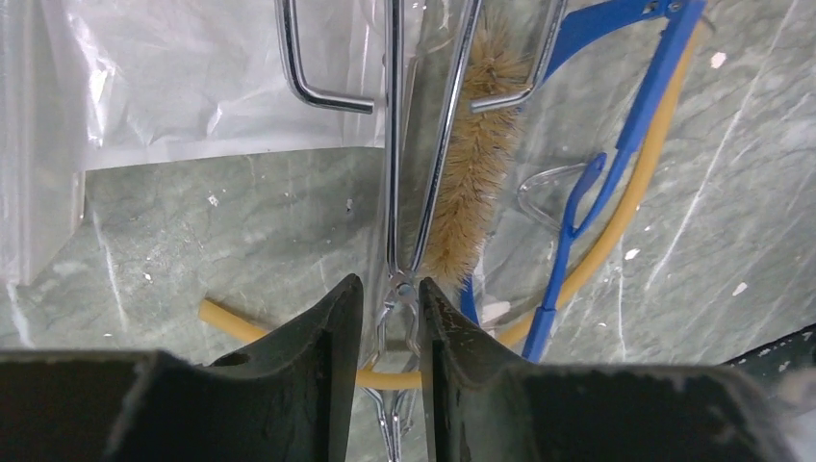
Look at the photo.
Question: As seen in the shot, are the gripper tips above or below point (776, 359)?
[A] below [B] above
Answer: B

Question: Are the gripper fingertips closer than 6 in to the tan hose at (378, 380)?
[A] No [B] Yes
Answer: B

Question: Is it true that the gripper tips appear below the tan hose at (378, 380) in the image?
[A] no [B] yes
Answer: A

